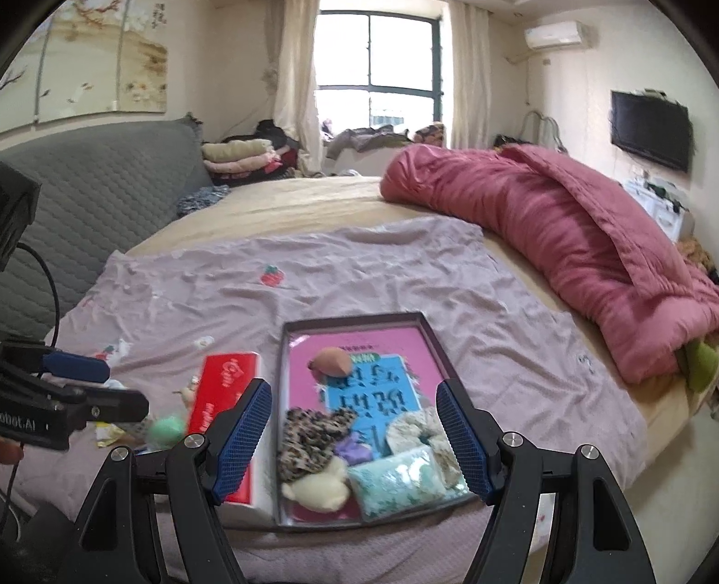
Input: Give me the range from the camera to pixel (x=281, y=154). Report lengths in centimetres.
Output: Its depth is about 222.5cm.
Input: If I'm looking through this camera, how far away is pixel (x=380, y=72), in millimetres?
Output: Somewhere near 2842mm.
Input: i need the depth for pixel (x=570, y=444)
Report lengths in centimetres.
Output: Maybe 24.7cm.
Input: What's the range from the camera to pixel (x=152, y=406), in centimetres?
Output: Approximately 30.8cm.
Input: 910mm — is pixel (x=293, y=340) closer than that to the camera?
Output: Yes
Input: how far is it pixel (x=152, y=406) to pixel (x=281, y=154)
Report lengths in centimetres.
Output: roughly 239.0cm
